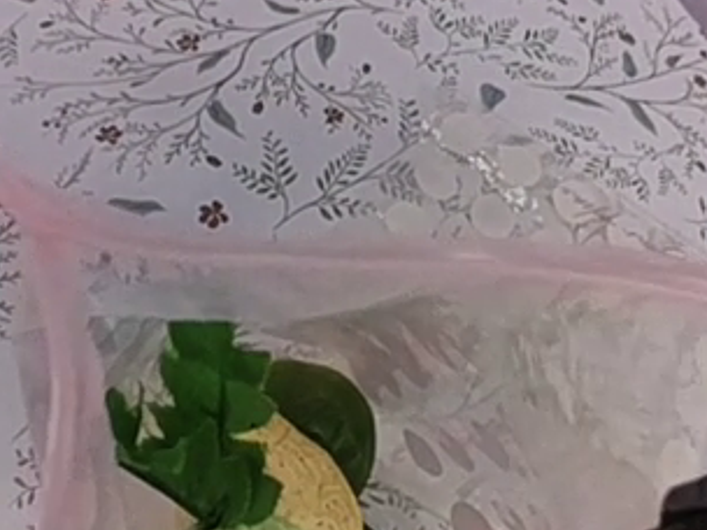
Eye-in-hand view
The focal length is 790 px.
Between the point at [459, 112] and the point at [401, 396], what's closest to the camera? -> point at [401, 396]
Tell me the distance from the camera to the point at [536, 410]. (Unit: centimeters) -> 42.6
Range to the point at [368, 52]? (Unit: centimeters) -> 53.0
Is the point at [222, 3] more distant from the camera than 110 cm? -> Nope
